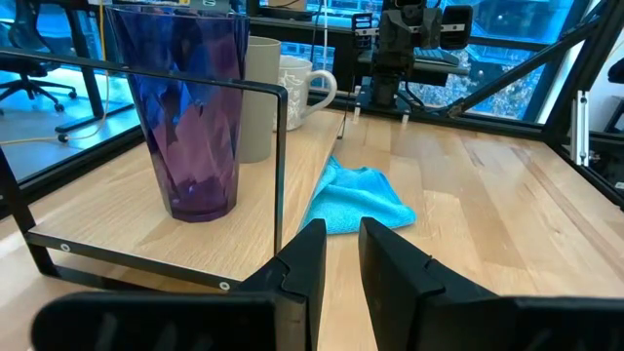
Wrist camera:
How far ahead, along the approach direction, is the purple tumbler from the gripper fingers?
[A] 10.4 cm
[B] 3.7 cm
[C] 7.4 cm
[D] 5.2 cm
A
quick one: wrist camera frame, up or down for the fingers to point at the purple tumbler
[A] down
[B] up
B
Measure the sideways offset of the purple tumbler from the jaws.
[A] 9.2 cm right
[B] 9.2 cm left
B
